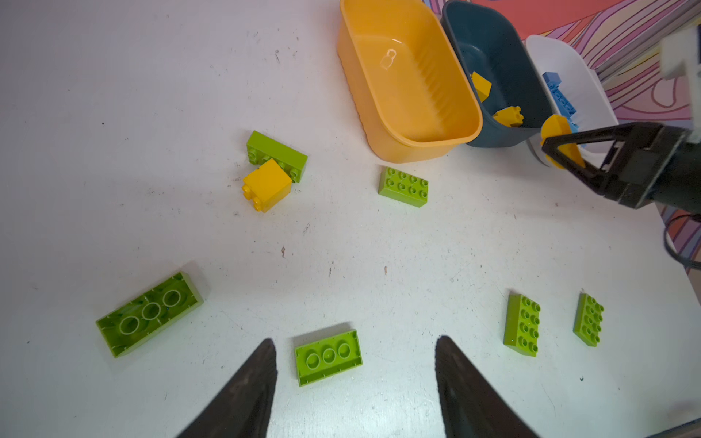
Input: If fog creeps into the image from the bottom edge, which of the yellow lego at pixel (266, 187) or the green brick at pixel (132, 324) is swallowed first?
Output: The green brick
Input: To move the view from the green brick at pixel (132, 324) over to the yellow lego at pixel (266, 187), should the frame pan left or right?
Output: Right
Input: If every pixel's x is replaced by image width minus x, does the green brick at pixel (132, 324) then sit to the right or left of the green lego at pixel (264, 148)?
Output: Right
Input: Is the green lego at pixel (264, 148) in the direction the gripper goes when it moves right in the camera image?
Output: No
